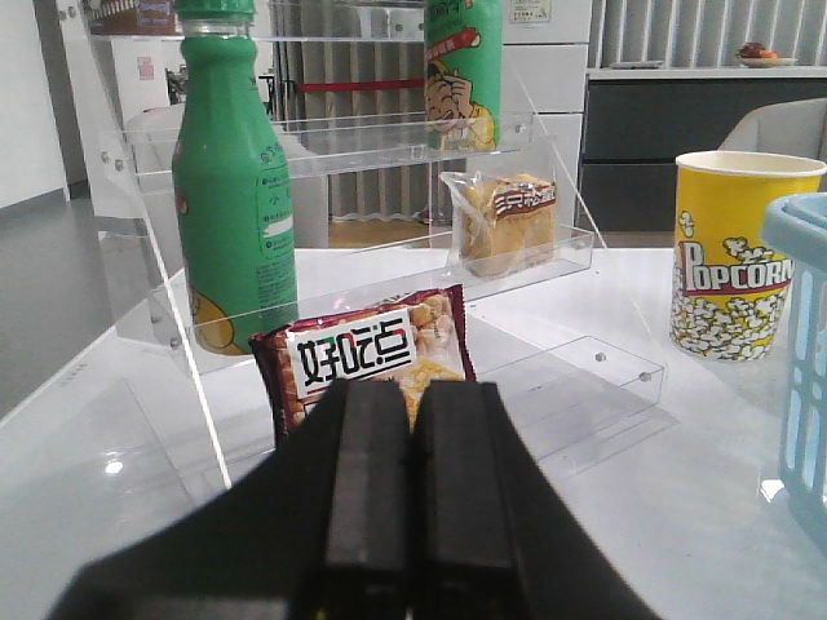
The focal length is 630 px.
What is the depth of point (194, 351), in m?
0.381
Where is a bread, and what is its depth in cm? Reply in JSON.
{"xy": [507, 222], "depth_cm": 48.1}
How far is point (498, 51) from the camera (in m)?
0.518
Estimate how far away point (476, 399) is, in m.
0.106
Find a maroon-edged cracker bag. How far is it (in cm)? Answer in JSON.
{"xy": [368, 355], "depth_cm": 37.2}
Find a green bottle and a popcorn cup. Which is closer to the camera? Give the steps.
Green bottle: pixel (233, 194), depth ≈ 35.3 cm
Popcorn cup: pixel (730, 252), depth ≈ 54.5 cm
Depths: 35.3 < 54.5
Answer: green bottle
